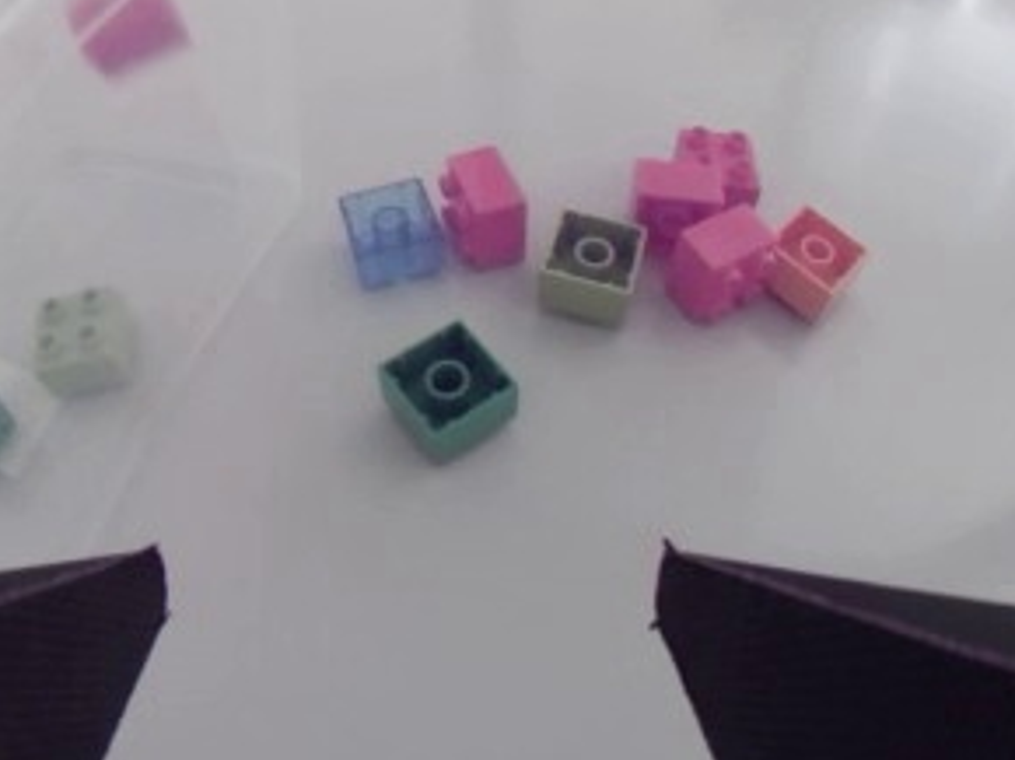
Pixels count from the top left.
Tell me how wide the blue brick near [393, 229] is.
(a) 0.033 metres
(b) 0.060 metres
(a)
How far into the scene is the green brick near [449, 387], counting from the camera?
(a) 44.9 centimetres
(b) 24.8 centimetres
(b)
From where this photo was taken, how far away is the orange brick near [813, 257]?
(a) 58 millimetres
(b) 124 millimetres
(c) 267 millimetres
(c)
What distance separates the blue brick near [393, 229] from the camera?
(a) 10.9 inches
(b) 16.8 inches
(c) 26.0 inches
(a)
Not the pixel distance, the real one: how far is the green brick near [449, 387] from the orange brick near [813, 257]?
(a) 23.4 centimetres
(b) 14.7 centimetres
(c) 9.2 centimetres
(b)
